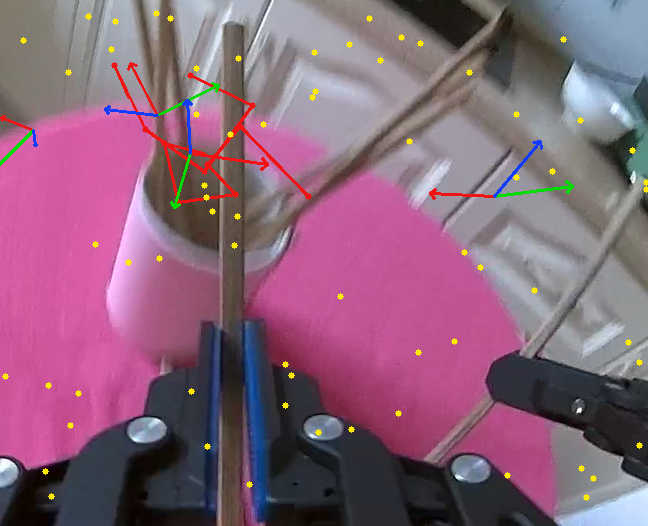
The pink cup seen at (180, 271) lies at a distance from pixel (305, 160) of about 0.262 m.
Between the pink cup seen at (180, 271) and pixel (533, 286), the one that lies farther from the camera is pixel (533, 286).
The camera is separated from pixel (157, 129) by 0.211 m.
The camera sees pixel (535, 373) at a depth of 0.150 m.
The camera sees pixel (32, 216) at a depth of 0.277 m.
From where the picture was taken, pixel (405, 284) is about 0.418 m away.
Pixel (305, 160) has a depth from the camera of 0.448 m.
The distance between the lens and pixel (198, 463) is 0.074 m.
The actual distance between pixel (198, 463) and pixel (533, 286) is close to 0.726 m.
